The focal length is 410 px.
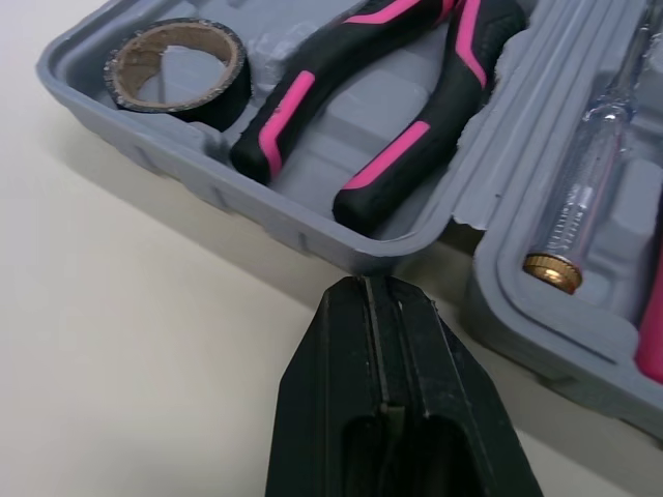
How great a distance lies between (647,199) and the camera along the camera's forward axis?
4.03 inches

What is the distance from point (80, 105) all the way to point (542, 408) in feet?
0.435

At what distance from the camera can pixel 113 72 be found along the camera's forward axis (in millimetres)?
113

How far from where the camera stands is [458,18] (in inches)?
4.87

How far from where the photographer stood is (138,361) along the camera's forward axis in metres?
0.093

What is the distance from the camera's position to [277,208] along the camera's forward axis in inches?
3.54

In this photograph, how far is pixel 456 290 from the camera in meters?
0.103

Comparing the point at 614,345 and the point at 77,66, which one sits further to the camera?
the point at 77,66

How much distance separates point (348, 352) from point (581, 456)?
6.0cm

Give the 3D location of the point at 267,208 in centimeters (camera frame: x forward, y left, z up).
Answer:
(9.2, 1.5, 0.9)

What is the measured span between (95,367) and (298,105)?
80 millimetres

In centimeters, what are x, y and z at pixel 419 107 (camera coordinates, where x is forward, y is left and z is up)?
(11.7, -2.4, 4.1)

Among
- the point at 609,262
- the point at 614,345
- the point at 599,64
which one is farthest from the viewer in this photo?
the point at 599,64

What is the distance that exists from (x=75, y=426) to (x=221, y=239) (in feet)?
0.171

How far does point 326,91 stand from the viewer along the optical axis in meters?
0.116

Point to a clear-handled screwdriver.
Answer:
(581, 213)

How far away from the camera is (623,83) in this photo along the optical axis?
0.118 meters

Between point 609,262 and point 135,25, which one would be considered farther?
point 135,25
